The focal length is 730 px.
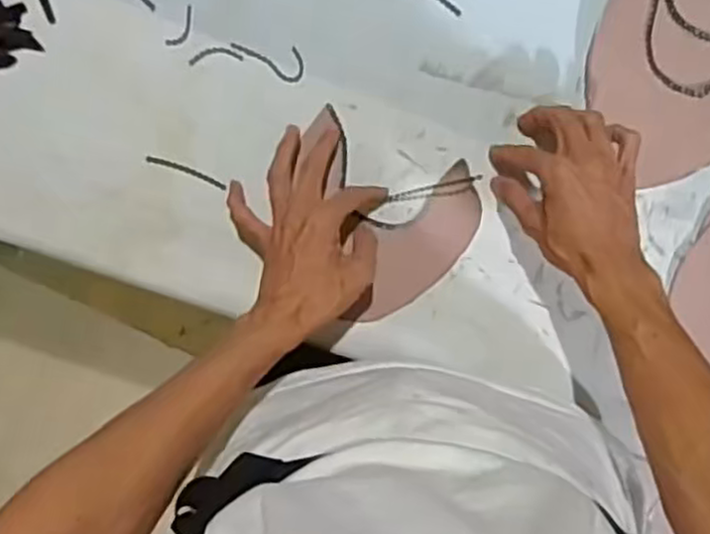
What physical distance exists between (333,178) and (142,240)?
0.18 m

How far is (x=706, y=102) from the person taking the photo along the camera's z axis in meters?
0.61

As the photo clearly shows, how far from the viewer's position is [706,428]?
41.6 cm

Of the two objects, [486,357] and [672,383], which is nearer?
[672,383]

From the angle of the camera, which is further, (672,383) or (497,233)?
(497,233)

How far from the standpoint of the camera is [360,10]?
62.6 cm

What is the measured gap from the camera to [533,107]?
0.60 m

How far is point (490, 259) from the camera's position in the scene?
638 mm

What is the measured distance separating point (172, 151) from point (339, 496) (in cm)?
38.6

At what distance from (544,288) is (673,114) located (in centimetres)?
18.2

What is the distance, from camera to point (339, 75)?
63.3 centimetres

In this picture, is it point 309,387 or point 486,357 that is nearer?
point 309,387

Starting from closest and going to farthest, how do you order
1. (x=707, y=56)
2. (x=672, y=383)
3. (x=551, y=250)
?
(x=672, y=383)
(x=551, y=250)
(x=707, y=56)

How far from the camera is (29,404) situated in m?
1.58

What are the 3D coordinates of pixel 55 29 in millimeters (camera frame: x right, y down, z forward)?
(-252, -200, 643)

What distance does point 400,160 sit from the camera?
0.64 meters

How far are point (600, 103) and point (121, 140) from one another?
0.41m

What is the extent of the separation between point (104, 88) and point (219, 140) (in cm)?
10.6

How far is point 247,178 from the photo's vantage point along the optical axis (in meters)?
0.65

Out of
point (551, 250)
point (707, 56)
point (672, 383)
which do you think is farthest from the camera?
point (707, 56)

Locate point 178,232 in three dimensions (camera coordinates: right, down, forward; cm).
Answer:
(-15.4, -3.0, 65.7)

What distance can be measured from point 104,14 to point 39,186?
157 mm

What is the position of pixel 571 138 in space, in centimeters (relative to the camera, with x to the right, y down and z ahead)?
(16.7, -9.8, 56.1)
